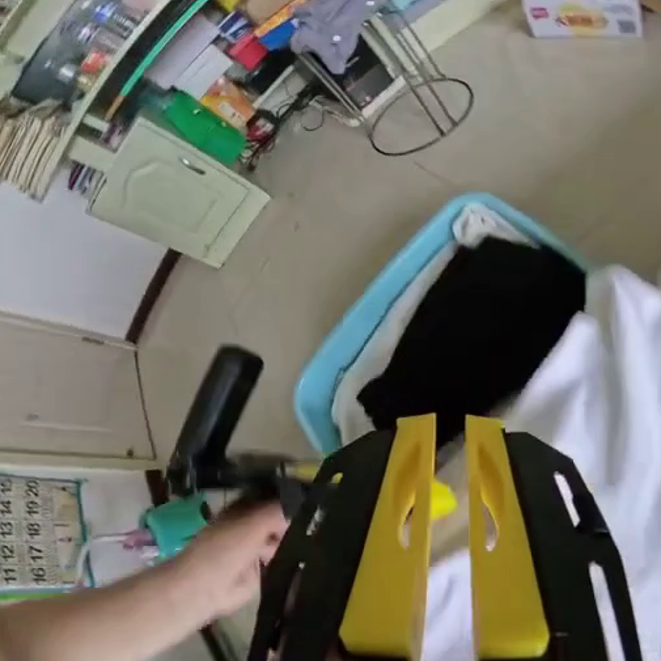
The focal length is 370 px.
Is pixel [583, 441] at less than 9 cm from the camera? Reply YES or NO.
NO
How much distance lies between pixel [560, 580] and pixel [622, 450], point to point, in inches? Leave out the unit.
6.9
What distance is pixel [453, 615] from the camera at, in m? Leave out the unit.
0.189
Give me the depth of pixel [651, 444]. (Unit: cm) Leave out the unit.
15.2
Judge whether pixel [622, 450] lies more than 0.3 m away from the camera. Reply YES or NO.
NO
